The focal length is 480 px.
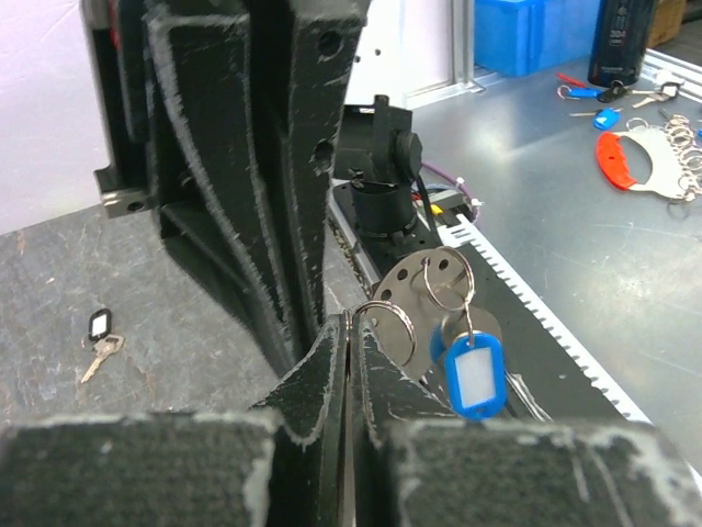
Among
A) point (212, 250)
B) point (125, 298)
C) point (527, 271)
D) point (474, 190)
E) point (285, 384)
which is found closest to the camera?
point (285, 384)

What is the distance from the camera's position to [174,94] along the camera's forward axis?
4.52 inches

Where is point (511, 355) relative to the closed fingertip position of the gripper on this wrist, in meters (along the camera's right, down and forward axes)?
(0.129, 0.054, 0.228)

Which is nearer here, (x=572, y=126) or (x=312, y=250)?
(x=312, y=250)

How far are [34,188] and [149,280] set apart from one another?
29.8cm

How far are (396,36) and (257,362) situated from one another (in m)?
0.299

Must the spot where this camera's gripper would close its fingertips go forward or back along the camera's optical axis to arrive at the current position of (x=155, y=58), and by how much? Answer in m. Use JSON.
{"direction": "back", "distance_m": 0.039}

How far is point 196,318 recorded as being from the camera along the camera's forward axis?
46.9cm

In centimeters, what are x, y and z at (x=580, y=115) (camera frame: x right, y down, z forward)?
(30.8, -19.8, 63.1)

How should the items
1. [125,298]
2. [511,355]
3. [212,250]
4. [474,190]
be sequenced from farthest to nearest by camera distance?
1. [474,190]
2. [125,298]
3. [511,355]
4. [212,250]

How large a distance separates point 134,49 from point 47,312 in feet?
1.608

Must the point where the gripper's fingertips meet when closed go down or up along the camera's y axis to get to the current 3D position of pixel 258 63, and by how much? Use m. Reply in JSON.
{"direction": "up", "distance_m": 0.076}

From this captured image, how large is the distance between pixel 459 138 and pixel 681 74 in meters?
0.345

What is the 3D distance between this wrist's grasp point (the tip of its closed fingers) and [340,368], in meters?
0.047

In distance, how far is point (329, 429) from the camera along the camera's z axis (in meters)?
0.070

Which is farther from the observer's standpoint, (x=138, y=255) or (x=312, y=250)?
(x=138, y=255)

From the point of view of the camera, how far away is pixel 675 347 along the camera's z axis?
1.180 ft

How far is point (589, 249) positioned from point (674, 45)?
2786 mm

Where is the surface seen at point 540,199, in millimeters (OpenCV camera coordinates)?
(207, -70, 517)

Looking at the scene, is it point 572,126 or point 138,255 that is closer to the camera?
point 138,255

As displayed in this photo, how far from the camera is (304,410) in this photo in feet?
0.259

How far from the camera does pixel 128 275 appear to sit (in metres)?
0.540

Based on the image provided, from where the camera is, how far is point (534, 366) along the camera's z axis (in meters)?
0.366

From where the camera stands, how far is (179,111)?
0.117m

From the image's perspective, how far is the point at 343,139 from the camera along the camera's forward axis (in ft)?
1.358

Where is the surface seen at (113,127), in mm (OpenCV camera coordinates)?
(-76, -43, 152)

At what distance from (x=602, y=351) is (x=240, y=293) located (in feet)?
1.036
